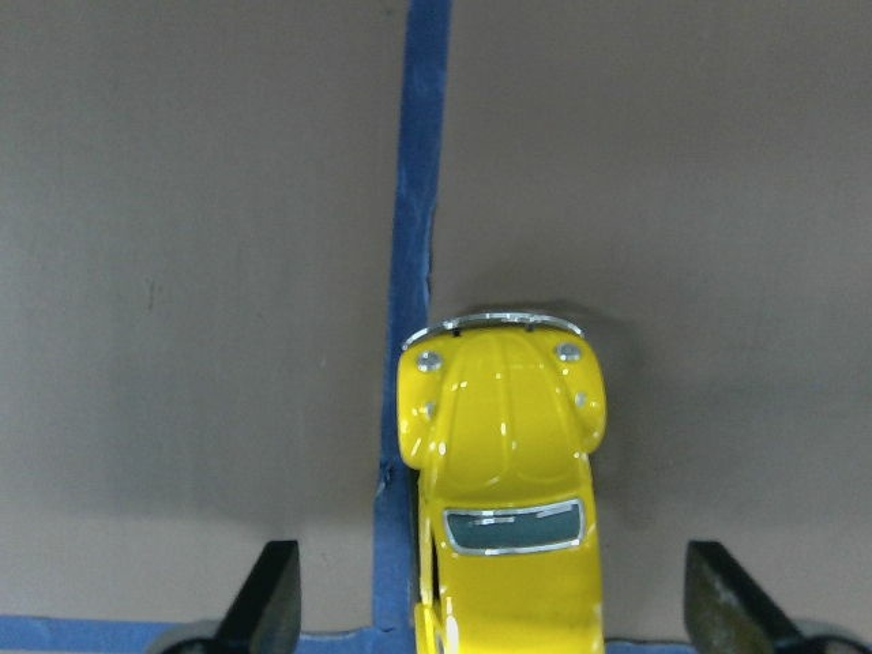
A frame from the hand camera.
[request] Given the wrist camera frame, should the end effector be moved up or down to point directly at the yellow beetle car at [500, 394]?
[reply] up
